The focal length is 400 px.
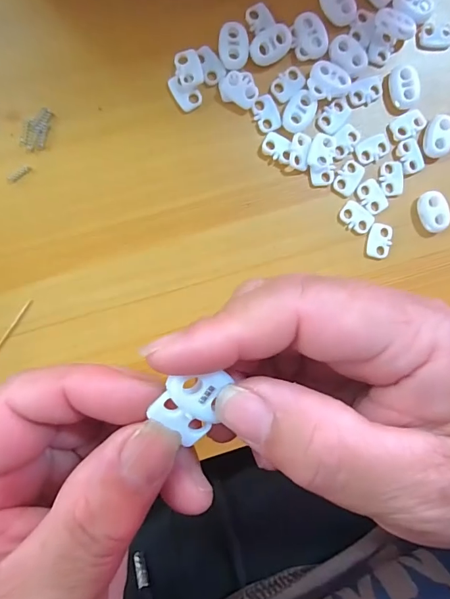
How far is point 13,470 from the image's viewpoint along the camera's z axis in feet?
0.36

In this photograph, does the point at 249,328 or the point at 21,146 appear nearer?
the point at 249,328

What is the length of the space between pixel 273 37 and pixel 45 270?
0.540ft

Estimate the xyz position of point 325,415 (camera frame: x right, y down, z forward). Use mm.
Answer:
(24, 28, 97)

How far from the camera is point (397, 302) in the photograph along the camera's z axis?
9.9 centimetres

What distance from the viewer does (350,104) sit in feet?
0.70

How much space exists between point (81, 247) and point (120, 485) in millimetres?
130

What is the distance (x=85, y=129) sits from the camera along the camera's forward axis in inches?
7.90

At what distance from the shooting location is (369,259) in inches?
8.57

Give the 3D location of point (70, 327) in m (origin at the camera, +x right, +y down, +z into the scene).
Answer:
(-0.078, 0.014, 0.203)

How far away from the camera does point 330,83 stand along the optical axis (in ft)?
0.67

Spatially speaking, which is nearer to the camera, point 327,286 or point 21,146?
point 327,286

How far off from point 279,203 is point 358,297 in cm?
12.5

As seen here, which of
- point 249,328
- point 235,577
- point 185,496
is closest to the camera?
point 249,328

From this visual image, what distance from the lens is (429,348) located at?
0.10 m

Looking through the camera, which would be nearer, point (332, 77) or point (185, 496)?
point (185, 496)

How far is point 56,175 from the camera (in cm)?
20.0

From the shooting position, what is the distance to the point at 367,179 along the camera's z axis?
215 mm

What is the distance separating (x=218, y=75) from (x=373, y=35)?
0.09 metres

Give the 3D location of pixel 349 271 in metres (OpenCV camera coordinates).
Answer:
(0.068, -0.015, 0.217)

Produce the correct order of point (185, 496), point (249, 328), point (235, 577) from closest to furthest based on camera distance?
point (249, 328) < point (185, 496) < point (235, 577)

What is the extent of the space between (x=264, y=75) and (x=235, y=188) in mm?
60
